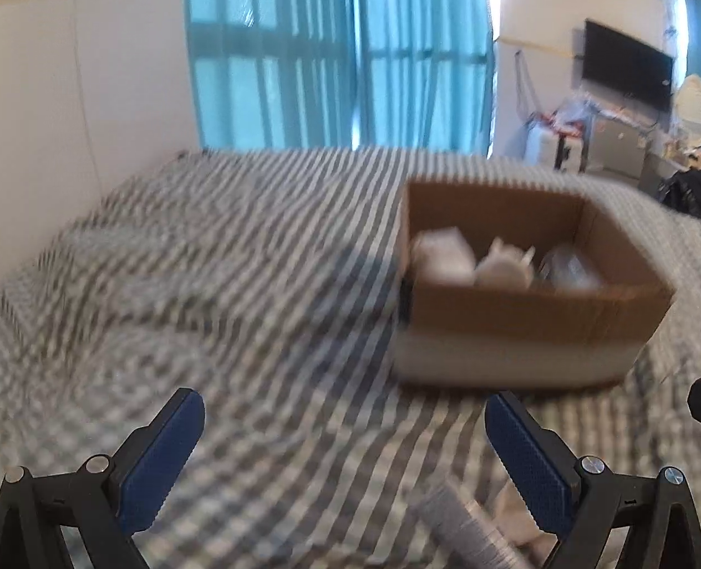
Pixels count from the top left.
1. Estimate how far from the lens the checked bedspread at pixel 224,304 is. Round it.
Relative to the camera, the checked bedspread at pixel 224,304 sits at a depth of 32 centimetres.
2. When you look at this picture and think about how far things are from the camera, which would you say is nearer, the spot at pixel 217,184 or the spot at pixel 422,549?
Comparing the spot at pixel 217,184 with the spot at pixel 422,549, the nearer to the camera is the spot at pixel 422,549.
3. how far is the spot at pixel 377,190 from the spot at pixel 310,327 in real life
Round it.
Going straight from the spot at pixel 310,327 to the spot at pixel 377,190 covers 30 centimetres.
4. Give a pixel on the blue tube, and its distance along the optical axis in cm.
This photo doesn't show any blue tube.
